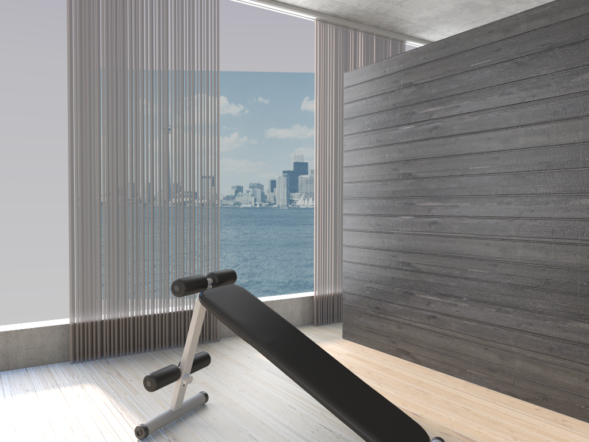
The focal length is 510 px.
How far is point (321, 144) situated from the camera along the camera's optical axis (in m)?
4.57

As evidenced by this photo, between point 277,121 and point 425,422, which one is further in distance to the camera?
point 277,121

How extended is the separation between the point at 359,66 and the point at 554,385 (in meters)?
3.26

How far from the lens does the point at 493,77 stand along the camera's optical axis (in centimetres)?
295

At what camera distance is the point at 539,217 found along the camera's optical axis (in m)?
2.74

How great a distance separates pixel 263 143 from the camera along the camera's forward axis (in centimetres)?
3312

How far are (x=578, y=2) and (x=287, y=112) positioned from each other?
31.2m

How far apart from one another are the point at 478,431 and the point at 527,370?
1.88ft

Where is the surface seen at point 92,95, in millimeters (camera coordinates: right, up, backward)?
(-1379, 853, -3479)

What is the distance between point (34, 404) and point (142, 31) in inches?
99.8

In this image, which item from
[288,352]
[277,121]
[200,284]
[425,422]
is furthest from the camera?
[277,121]

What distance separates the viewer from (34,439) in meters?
2.34

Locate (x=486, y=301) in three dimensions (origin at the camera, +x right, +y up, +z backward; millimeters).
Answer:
(1135, -474, -3010)

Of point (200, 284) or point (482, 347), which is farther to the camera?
point (482, 347)

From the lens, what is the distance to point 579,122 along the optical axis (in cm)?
255

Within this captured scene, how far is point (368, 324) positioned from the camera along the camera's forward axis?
3.88m

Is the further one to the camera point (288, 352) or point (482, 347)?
point (482, 347)

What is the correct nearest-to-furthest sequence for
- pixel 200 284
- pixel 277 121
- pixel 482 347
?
pixel 200 284
pixel 482 347
pixel 277 121

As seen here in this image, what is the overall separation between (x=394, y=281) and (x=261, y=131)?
3023cm

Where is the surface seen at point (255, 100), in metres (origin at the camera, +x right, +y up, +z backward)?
(-2.51, 7.80, -33.00)

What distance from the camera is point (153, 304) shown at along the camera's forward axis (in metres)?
3.76

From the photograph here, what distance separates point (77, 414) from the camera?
8.61 feet

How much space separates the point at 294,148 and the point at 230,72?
638cm
